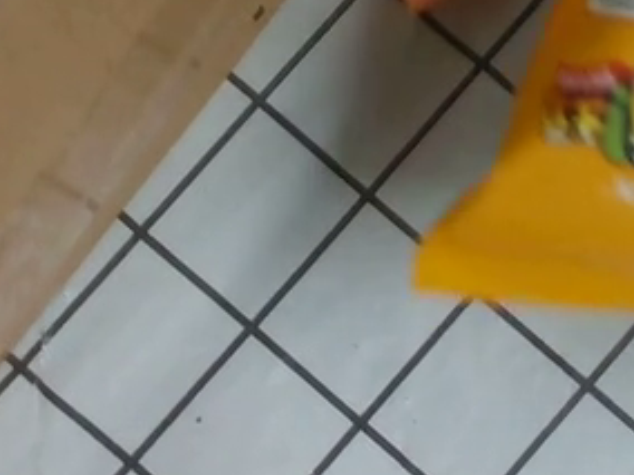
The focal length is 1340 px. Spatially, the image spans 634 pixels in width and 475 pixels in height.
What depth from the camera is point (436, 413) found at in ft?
1.211

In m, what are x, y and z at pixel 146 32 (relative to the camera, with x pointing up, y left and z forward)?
(0.043, 0.036, 0.290)

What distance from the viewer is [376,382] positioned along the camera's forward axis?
0.372 m

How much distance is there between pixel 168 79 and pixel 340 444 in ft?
0.368

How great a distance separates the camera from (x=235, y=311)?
1.238ft

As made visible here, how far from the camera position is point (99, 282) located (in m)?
0.381

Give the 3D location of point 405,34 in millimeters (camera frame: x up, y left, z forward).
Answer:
(57, -25, 379)

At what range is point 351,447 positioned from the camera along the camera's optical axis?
0.371 metres

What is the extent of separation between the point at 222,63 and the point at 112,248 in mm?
61

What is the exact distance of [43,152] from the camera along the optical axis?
0.283 metres

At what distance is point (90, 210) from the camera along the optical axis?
1.130ft

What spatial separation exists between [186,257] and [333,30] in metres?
0.076

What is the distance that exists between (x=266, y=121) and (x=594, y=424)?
0.124 m

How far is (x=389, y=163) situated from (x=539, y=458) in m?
0.092

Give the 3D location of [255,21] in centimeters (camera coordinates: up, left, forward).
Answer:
(5.8, 1.6, 36.5)

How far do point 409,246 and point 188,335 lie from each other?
0.215 feet

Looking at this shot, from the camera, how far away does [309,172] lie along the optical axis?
379 mm

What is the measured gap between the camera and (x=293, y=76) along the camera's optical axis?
0.381m
